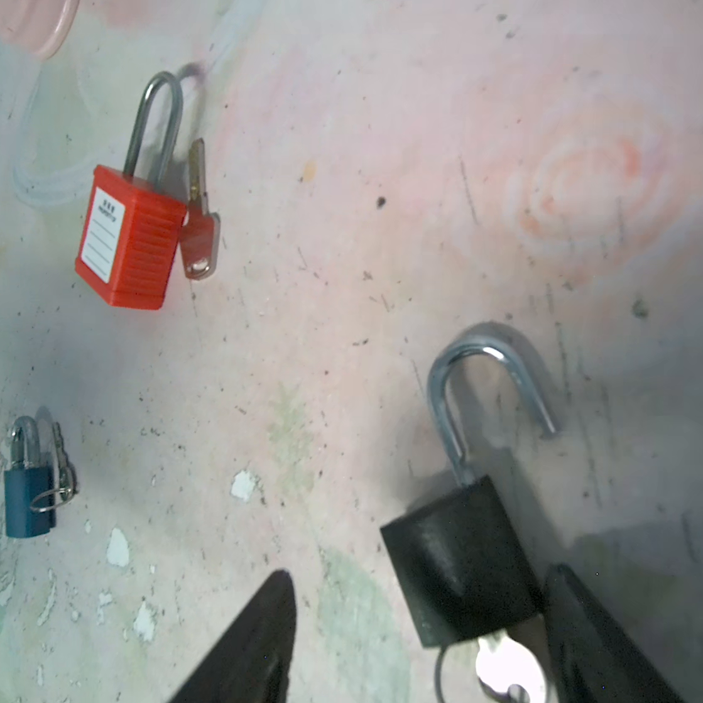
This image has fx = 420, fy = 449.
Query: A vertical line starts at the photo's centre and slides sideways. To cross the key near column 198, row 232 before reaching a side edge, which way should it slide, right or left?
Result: left
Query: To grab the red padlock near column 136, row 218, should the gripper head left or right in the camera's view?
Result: left
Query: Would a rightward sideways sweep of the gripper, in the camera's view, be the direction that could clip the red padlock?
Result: no
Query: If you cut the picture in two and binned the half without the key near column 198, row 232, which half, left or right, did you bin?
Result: right
